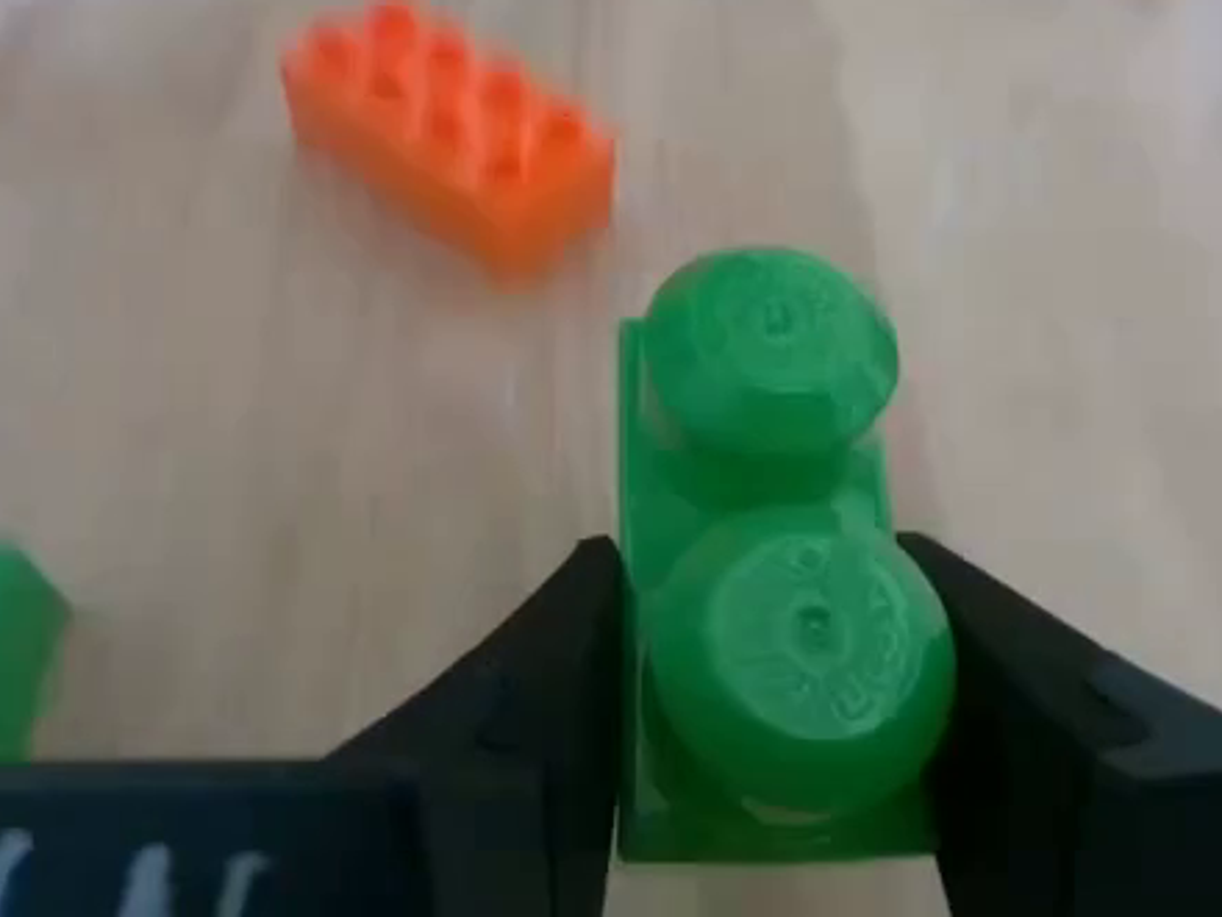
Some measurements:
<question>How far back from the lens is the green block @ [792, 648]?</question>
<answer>73 mm.</answer>
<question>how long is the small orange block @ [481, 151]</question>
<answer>68 mm.</answer>
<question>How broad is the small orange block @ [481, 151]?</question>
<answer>36 mm.</answer>
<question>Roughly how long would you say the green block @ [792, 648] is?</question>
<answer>58 mm.</answer>
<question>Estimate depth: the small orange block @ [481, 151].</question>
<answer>164 mm.</answer>
